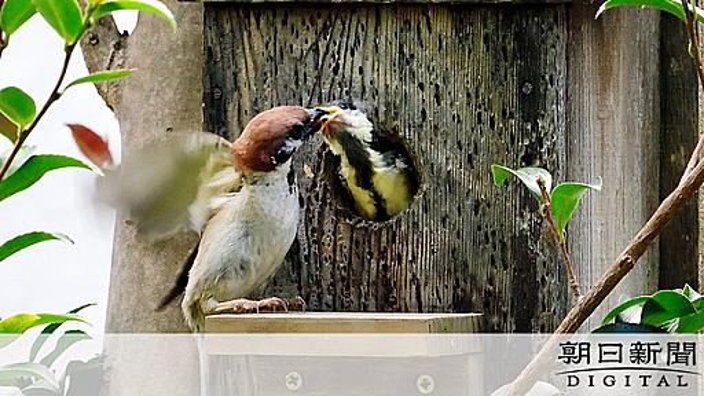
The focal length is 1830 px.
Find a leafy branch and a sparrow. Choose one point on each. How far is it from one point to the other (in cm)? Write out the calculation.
Leafy branch: at (552, 206), depth ≈ 70.3 cm
Sparrow: at (223, 208), depth ≈ 78.5 cm
Gap in the image plane ≈ 13.2 cm
Depth gap = 78.5 - 70.3 = 8.2 cm
Distance = sqrt(gap in the image plane^2 + depth gap^2) = sqrt(13.2^2 + 8.2^2) = 15.5 cm
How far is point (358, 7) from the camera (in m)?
0.82
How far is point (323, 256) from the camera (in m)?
0.81
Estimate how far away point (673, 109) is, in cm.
86.6
